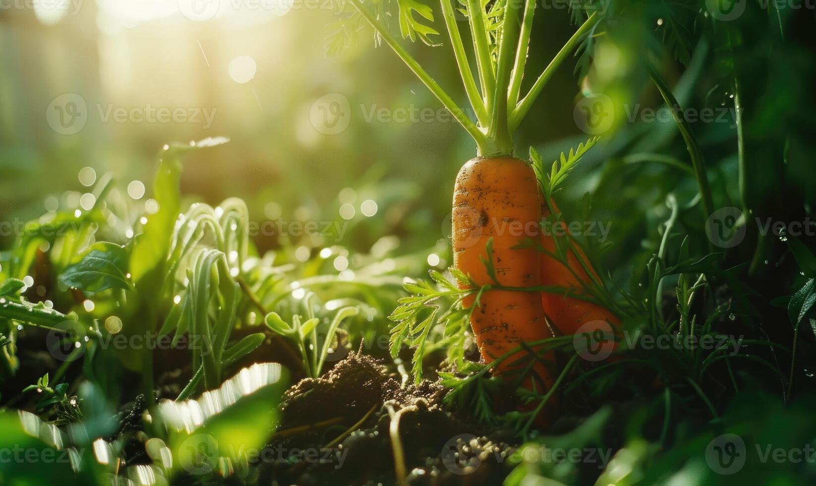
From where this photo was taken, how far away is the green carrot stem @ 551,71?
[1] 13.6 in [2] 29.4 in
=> 1
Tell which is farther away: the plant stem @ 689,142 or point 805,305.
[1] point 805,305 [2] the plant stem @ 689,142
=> 2
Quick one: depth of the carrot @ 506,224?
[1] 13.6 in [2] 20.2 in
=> 1
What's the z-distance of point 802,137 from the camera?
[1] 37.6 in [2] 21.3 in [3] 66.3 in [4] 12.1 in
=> 4
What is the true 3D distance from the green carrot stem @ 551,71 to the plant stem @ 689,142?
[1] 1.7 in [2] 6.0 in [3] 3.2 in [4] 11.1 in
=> 3
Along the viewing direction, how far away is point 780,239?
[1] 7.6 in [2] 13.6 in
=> 2
